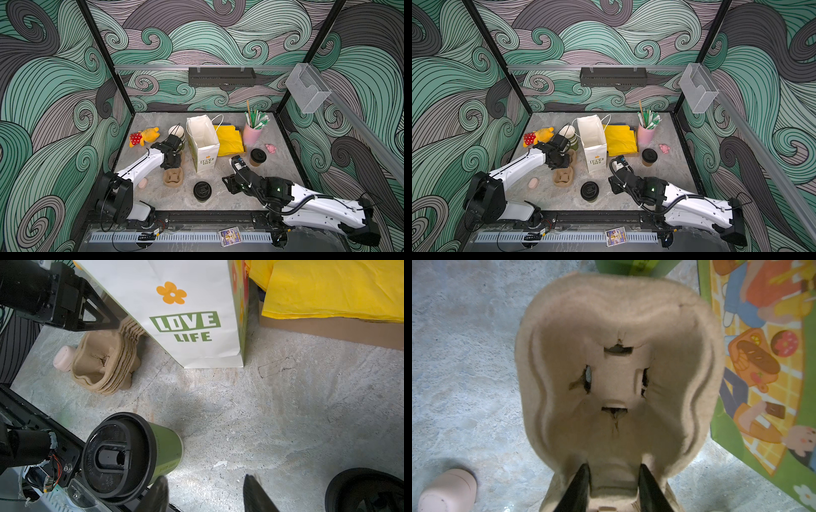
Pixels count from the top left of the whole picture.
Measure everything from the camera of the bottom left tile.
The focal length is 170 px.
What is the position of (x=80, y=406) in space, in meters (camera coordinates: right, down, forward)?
(-0.269, 0.042, 0.377)

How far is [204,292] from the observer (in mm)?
141

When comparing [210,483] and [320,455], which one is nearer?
[320,455]

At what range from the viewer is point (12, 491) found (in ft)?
1.23

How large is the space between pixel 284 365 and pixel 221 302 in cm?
15.9

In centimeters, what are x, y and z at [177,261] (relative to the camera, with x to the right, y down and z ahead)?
(-1.6, -8.1, 11.8)

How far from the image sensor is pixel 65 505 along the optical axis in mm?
317

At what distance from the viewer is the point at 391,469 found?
189 mm

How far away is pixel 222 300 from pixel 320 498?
0.24 metres

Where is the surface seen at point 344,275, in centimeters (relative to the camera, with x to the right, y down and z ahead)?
(18.0, -13.0, 21.2)

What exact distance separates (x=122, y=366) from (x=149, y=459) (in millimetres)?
174

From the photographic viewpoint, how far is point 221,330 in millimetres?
185

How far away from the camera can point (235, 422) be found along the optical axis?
0.851 ft

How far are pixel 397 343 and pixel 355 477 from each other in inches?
6.52

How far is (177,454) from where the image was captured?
0.796 ft

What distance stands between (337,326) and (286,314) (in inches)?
3.49

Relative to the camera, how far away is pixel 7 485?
1.262ft

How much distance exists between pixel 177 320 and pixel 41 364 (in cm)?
49.9

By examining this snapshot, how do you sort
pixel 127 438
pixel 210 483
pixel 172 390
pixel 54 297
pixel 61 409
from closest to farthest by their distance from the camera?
1. pixel 127 438
2. pixel 54 297
3. pixel 210 483
4. pixel 172 390
5. pixel 61 409

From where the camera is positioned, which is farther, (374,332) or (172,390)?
(172,390)

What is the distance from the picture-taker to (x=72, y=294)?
20.9cm

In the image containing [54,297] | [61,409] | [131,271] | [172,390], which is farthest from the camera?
[61,409]

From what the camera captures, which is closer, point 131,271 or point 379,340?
point 131,271
